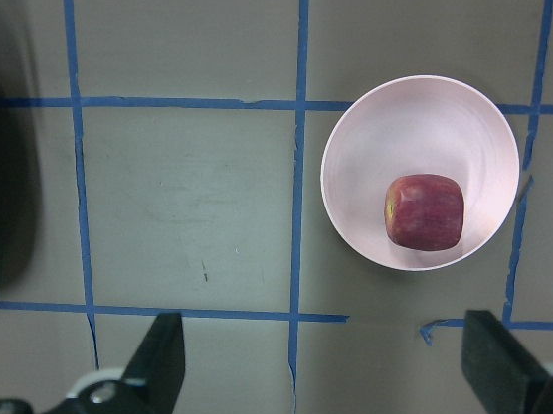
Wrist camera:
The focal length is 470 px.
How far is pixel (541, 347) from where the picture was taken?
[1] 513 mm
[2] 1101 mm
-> [1] 513 mm
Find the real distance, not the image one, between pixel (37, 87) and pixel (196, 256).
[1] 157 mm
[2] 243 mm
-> [2] 243 mm
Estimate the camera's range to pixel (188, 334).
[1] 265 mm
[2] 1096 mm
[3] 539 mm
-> [3] 539 mm
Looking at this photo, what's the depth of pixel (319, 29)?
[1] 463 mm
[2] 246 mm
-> [1] 463 mm
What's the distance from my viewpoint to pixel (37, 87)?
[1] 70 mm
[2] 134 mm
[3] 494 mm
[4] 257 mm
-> [3] 494 mm
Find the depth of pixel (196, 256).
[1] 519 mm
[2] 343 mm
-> [1] 519 mm
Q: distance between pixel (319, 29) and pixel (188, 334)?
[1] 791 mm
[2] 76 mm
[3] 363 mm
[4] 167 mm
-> [3] 363 mm
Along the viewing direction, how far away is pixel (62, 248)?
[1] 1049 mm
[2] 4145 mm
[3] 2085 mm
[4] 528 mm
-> [4] 528 mm
